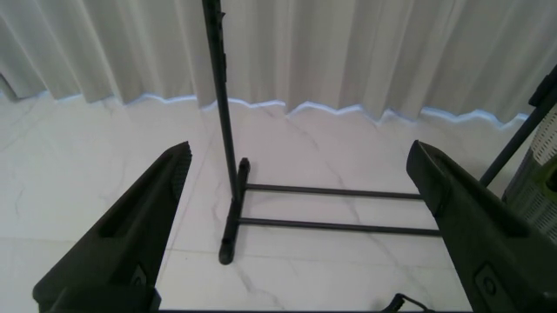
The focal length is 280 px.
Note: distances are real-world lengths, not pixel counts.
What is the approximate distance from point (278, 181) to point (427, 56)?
2.614ft

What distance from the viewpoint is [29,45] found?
121.5cm

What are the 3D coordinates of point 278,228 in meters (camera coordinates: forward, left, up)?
(0.881, -0.003, -0.224)

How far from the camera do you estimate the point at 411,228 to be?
35.15 inches

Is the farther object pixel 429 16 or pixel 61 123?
pixel 61 123

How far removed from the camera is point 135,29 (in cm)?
119.4

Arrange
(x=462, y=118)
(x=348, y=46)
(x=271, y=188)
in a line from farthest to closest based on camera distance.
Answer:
1. (x=462, y=118)
2. (x=348, y=46)
3. (x=271, y=188)

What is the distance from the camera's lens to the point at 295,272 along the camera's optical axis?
0.778 meters

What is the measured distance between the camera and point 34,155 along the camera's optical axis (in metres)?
1.089

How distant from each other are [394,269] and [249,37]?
1004 millimetres

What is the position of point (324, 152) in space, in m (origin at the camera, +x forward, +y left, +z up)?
(1.145, -0.187, 0.016)

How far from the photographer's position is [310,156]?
1.130m

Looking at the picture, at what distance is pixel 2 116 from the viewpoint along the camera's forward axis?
1.254 meters

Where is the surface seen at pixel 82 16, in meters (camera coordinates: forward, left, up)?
(1.137, 0.800, 0.570)

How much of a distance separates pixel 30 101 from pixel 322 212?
1.481 m

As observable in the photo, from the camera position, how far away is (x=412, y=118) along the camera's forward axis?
131.0cm

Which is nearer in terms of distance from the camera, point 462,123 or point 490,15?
point 490,15

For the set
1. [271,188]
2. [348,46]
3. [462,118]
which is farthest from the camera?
[462,118]

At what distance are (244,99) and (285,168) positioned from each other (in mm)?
475

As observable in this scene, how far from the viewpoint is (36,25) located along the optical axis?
3.824 feet

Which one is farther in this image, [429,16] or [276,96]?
[276,96]

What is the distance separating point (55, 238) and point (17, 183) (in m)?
0.335

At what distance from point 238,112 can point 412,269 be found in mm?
948
